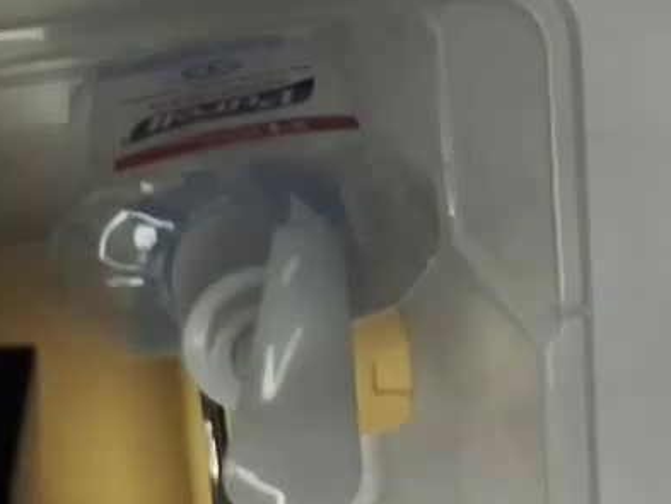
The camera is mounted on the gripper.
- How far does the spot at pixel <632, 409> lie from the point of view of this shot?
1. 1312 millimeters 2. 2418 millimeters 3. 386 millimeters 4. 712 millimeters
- 3
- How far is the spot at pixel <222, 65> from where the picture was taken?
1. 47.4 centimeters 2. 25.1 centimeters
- 2
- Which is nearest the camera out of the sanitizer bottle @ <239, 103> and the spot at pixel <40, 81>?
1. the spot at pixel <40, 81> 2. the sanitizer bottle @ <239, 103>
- 2
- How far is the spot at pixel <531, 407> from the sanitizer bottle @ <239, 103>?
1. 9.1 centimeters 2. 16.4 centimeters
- 1
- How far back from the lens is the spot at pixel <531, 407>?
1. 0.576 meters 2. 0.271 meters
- 2
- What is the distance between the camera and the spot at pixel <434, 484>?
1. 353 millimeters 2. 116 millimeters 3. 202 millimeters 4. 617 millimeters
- 1
